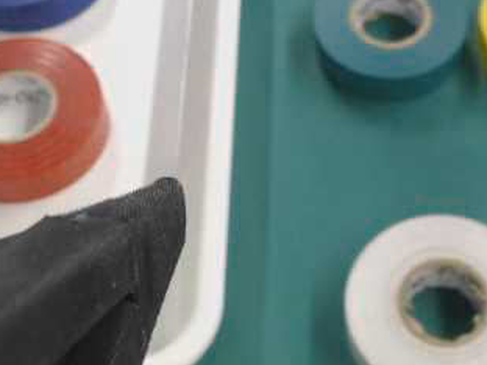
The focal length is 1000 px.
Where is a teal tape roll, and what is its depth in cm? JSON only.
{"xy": [387, 16], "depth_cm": 48.3}
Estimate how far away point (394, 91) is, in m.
0.455
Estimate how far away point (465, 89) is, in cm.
46.7
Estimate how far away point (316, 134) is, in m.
0.453
